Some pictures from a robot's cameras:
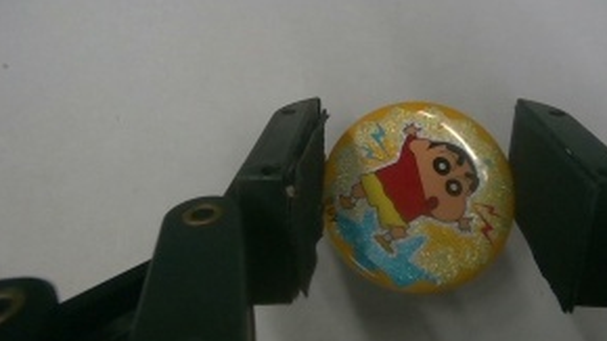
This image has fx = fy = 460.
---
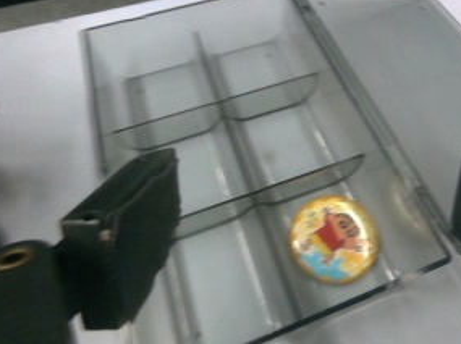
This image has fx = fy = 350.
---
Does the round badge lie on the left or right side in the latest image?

right

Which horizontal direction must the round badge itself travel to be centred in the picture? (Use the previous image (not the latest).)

left

